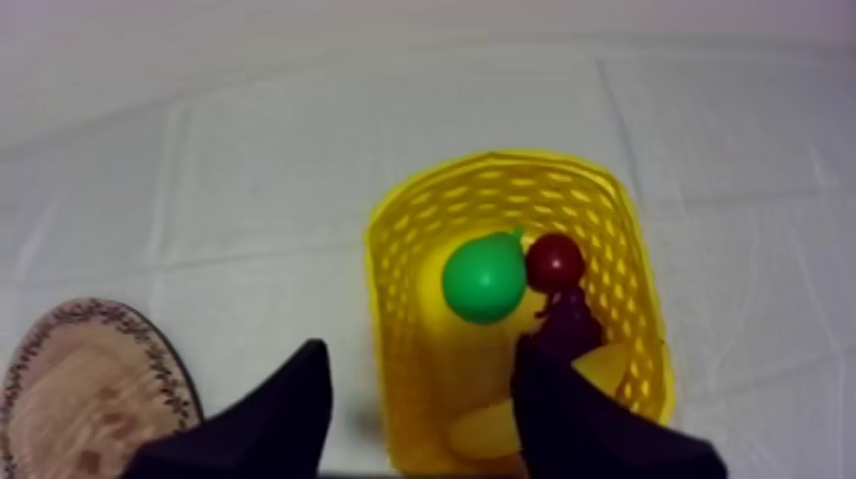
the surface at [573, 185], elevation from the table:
8 cm
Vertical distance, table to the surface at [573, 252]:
4 cm
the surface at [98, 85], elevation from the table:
4 cm
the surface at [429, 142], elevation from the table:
0 cm
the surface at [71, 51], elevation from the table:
10 cm
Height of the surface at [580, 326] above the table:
4 cm
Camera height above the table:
39 cm
